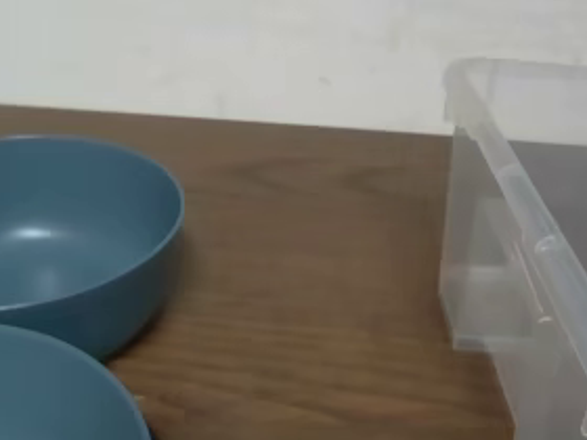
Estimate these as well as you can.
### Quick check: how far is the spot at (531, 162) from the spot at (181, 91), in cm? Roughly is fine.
Estimated: 33 cm.

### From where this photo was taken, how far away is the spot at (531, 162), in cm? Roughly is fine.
That's 39 cm.

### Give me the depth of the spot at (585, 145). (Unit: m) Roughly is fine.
I'd say 0.38 m.

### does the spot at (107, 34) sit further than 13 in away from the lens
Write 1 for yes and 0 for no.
1

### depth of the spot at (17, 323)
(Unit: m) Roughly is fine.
0.29 m from the camera.

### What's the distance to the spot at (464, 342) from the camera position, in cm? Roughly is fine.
Looks like 37 cm.

